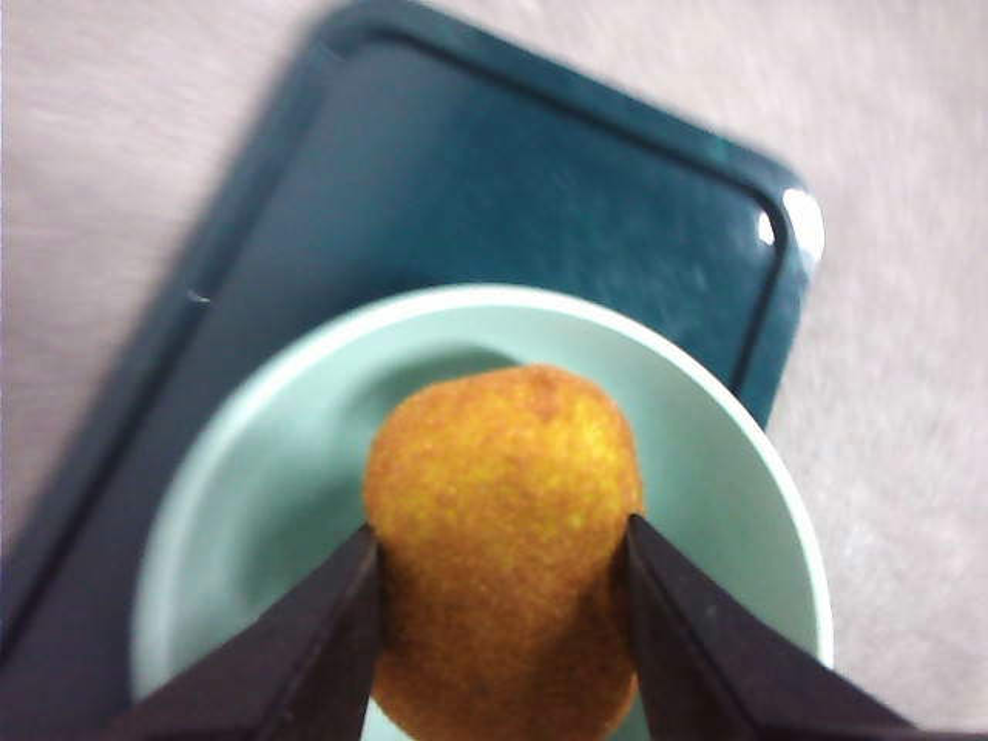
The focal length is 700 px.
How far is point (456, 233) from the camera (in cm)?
20.3
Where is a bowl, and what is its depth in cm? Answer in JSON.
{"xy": [263, 497], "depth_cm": 14.6}
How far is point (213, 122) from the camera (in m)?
0.21
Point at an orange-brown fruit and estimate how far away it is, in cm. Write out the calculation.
Pixel: (502, 487)
Opposite edges: (383, 553), (621, 553)
Size in pixels = 621 − 383 = 238 px
Physical size ≈ 3.6 cm
Distance from the camera = focal length × physical size / size in pixels = 700 × 3.6 / 238 = 10.6 cm
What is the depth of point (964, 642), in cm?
19.3
